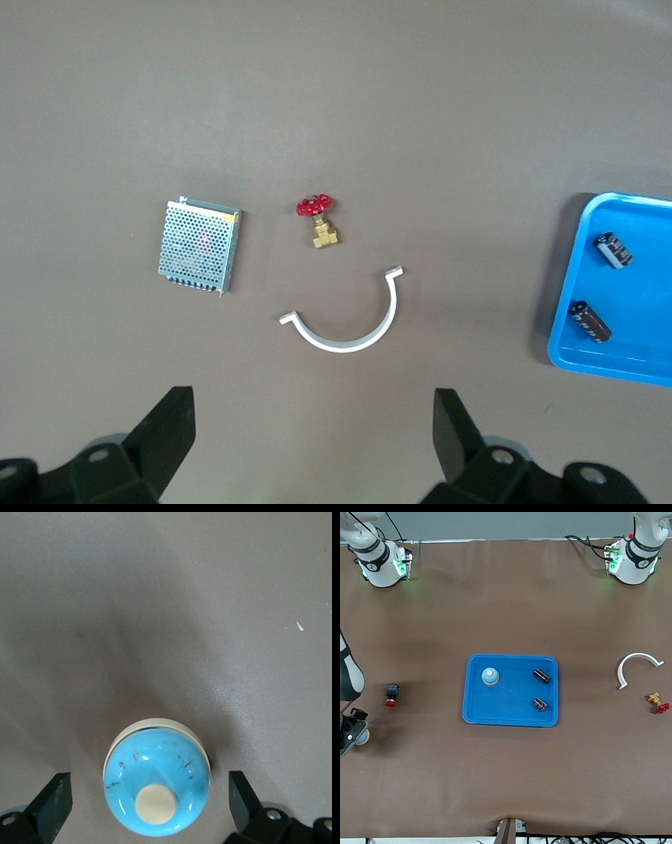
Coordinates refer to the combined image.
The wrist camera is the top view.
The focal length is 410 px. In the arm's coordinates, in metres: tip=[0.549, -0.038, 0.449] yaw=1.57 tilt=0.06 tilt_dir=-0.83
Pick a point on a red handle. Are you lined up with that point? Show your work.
Red handle: pixel (314, 205)
Spot straight below the gripper: (345, 259)
Gap right in the picture ≈ -0.041 m
Gap up in the picture ≈ 0.082 m
Picture right, in the arm's axes = (cos(yaw), sin(yaw)) = (cos(1.57), sin(1.57)) = (0.001, 1.000)
Picture up, in the arm's axes = (-sin(yaw), cos(yaw)) = (-1.000, 0.001)
Move = gap right * picture right + gap up * picture up = -0.041 * (0.001, 1.000) + 0.082 * (-1.000, 0.001) = (-0.082, -0.041) m
New position = tip + move = (0.549, -0.038) + (-0.082, -0.041) = (0.467, -0.079) m
Distance to move = sqrt((-0.082)^2 + (-0.041)^2) = 0.092 m
Lined up (within 0.02 m)? 0.092 >= 0.02, so no
